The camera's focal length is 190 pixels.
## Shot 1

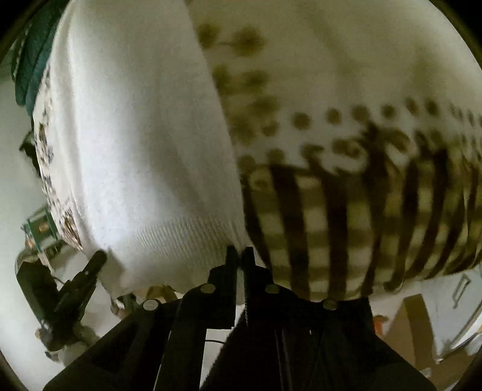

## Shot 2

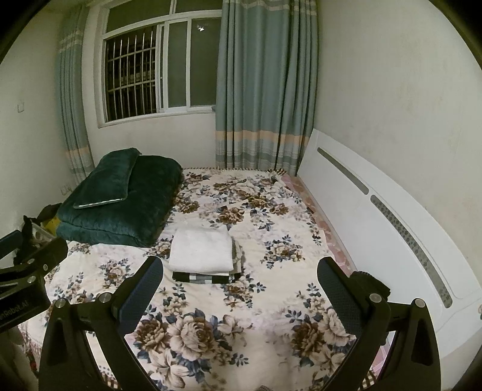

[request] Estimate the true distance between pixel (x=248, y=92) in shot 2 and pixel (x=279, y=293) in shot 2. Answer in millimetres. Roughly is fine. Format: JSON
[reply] {"value_mm": 1514}
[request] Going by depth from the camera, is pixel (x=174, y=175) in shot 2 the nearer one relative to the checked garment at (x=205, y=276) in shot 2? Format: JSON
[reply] {"value": false}
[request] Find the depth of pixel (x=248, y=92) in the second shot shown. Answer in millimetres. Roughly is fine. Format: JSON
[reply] {"value_mm": 1404}
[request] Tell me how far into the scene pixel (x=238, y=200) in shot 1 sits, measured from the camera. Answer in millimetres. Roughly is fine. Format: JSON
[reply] {"value_mm": 123}
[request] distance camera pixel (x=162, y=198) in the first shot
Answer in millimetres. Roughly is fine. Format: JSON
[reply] {"value_mm": 135}
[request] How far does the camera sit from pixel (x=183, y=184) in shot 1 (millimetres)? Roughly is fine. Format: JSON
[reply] {"value_mm": 127}
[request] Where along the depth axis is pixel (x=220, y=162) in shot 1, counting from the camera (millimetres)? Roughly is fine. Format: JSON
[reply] {"value_mm": 118}
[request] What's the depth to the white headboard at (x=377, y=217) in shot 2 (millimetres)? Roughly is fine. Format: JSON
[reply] {"value_mm": 768}
